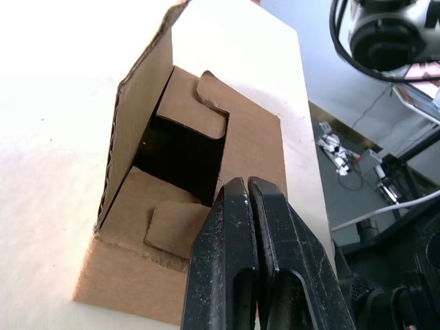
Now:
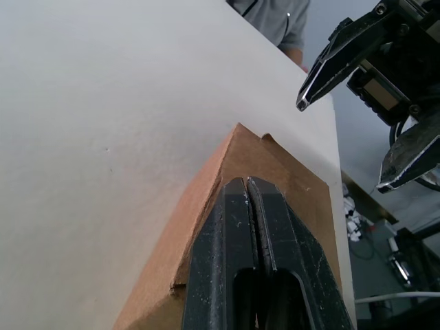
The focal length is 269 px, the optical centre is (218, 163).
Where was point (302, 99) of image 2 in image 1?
moved
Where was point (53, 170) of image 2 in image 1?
out of view
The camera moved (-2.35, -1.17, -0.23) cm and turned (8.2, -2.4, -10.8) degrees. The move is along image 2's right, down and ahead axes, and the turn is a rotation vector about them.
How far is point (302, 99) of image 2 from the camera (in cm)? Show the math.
Match in image 1: it moved, so can't triangulate
Estimated depth ≈ 14.0 cm
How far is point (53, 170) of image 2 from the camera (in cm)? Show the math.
Match in image 1: out of view, so can't triangulate
Estimated depth ≈ 13.6 cm
